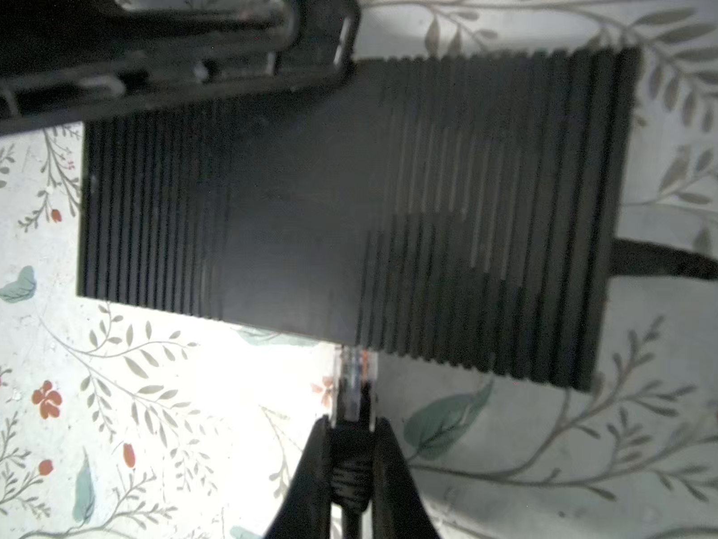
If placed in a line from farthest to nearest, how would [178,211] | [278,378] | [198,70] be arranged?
[278,378] → [178,211] → [198,70]

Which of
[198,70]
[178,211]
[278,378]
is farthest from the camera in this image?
[278,378]

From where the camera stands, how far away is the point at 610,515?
0.290 ft

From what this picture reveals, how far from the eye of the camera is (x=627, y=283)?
8.4cm

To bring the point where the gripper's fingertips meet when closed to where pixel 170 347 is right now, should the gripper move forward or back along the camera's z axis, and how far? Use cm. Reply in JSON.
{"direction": "forward", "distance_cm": 2.2}

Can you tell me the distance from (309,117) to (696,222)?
0.340ft

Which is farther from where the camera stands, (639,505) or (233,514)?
(233,514)

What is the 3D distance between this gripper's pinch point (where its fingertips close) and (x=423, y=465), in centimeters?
2.6

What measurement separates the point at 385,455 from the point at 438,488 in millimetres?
37

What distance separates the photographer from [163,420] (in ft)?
0.40

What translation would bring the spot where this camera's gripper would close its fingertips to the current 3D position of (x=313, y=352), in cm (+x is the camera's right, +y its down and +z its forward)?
(-1.3, -2.2, 1.0)

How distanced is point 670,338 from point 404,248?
0.253ft

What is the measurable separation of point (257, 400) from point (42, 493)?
0.401 feet

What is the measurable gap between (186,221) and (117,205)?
0.96 inches

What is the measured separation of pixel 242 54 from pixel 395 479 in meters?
0.09

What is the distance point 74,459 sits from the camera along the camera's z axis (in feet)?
0.43

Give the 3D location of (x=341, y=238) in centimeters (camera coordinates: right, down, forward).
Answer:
(-0.5, -0.7, 7.6)

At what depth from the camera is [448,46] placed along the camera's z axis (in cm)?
9.0

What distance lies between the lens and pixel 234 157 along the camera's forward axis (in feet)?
0.26

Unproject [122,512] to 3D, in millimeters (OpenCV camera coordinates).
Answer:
(-100, 96, 127)

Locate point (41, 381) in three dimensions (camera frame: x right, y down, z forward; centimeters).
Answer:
(-14.3, 4.7, 13.4)

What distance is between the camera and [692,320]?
82 mm

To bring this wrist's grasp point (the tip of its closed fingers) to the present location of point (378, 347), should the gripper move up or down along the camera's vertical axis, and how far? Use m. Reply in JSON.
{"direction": "up", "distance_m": 0.031}

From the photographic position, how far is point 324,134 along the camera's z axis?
7.5 cm

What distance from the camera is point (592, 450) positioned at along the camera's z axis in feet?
0.29

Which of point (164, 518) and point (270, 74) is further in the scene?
point (164, 518)

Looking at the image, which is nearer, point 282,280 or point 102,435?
point 282,280
